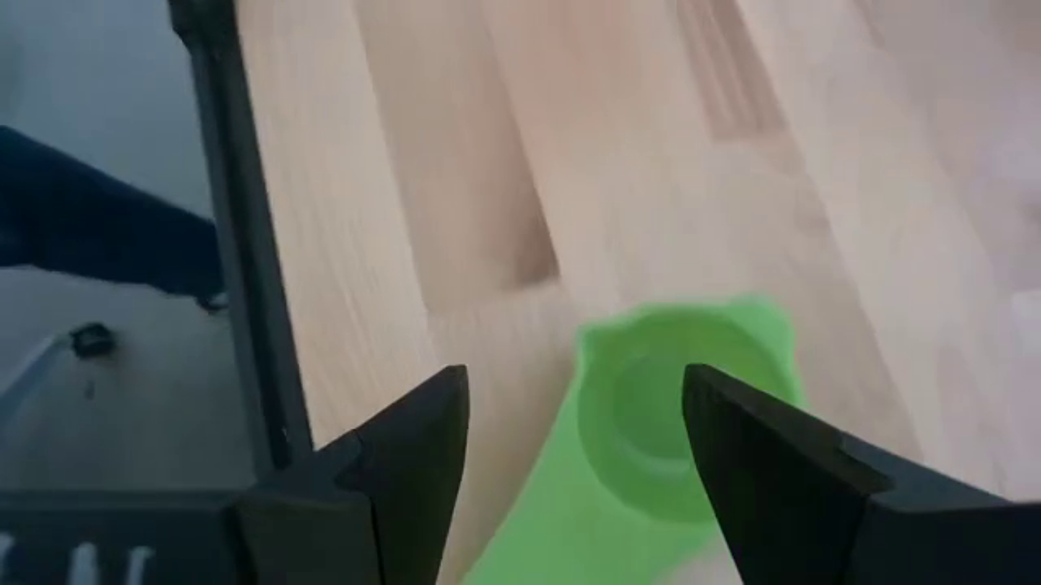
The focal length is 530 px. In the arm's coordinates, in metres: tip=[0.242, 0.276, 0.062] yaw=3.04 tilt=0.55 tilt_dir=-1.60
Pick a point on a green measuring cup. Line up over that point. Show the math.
Green measuring cup: pixel (609, 520)
Spot straight below the gripper: (569, 387)
Error right in the picture ~ 0.009 m
Error up in the picture ~ -0.033 m
Picture right, in the arm's axes = (cos(yaw), sin(yaw)) = (cos(3.04), sin(3.04)) = (-0.995, 0.101)
Picture up, in the arm's axes = (-sin(yaw), cos(yaw)) = (-0.101, -0.995)
Move = error right * picture right + error up * picture up = 0.009 * (-0.995, 0.101) + (-0.033) * (-0.101, -0.995) = (-0.006, 0.034) m
Target = tip + move = (0.242, 0.276) + (-0.006, 0.034) = (0.236, 0.310) m
Length of the move = sqrt((-0.006)**2 + 0.034**2) = 0.035 m
Lined up already (within 0.02 m)? 0.035 >= 0.02, so no
